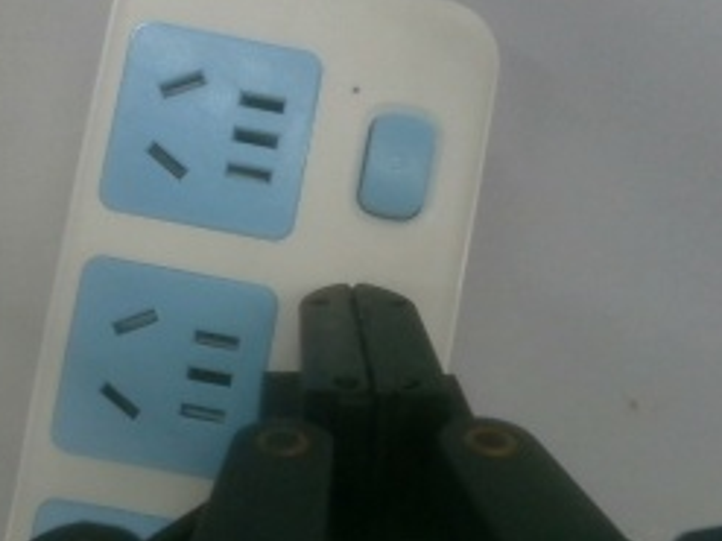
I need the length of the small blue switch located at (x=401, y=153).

0.7 inches

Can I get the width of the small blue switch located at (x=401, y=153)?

0.4 inches

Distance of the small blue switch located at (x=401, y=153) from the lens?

4.3 inches

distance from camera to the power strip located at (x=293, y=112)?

4.4 inches

